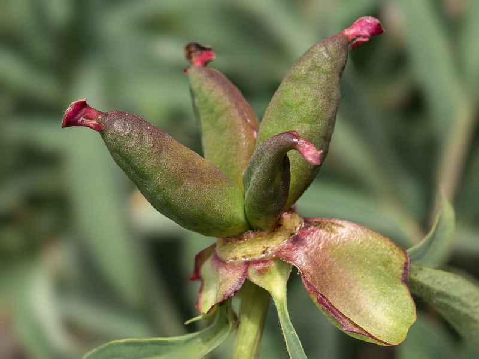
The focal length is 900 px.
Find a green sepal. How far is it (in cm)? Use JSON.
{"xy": [353, 278], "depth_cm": 14.5}
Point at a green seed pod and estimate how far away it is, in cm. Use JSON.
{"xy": [314, 99], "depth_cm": 14.6}
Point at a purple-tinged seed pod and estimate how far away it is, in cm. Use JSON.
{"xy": [167, 172], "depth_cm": 14.2}
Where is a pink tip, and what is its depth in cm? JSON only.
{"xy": [363, 31], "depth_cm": 15.3}
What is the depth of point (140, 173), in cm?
14.1
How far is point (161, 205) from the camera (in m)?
0.144
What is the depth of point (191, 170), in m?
0.144
